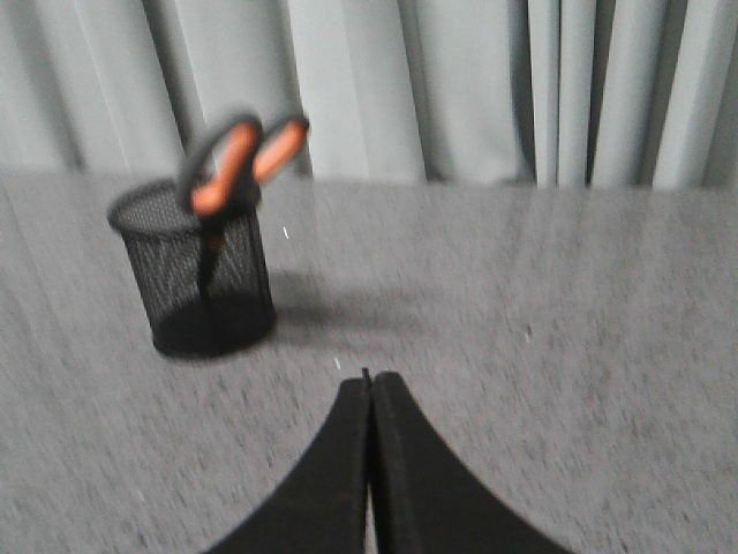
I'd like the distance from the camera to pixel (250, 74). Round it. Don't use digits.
Sixty-one centimetres
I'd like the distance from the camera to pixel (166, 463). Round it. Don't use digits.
Twenty-nine centimetres
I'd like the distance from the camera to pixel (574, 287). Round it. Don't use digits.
Forty centimetres
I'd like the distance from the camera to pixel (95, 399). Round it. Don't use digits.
Thirty-three centimetres
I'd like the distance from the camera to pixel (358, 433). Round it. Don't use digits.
Nine centimetres
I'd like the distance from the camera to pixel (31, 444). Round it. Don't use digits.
Thirty centimetres
